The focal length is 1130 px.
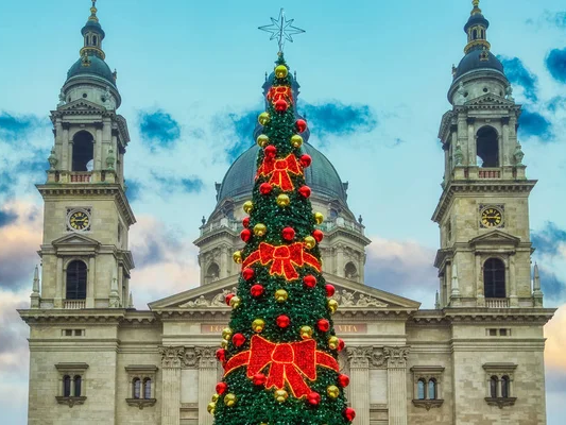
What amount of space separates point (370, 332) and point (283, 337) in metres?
38.1

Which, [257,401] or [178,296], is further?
[178,296]

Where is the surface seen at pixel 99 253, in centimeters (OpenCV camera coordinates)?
(-1043, 232, 6419)

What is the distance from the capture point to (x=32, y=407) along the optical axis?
202ft

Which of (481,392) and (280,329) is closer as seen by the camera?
(280,329)

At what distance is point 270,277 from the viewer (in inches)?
994

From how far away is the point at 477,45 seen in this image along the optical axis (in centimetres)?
6793

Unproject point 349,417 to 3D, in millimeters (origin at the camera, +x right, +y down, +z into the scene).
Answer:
(1506, 4602, 25375)

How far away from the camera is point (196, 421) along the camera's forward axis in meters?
60.7

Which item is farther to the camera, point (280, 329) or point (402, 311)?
point (402, 311)

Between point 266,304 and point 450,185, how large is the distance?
40.6 meters

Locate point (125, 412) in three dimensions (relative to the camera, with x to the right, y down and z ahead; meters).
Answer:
(-8.63, 11.00, 62.07)

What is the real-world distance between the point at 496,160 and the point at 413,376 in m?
14.2

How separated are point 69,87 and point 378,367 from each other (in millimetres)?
24578

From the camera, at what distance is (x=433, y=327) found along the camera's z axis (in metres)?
63.2

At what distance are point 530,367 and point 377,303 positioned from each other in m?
9.07

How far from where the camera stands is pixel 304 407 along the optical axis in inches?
955

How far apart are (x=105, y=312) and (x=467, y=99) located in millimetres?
24392

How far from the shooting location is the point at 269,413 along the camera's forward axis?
23989 millimetres

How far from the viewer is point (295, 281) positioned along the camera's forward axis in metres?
25.2

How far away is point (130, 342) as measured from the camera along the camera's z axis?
207 feet
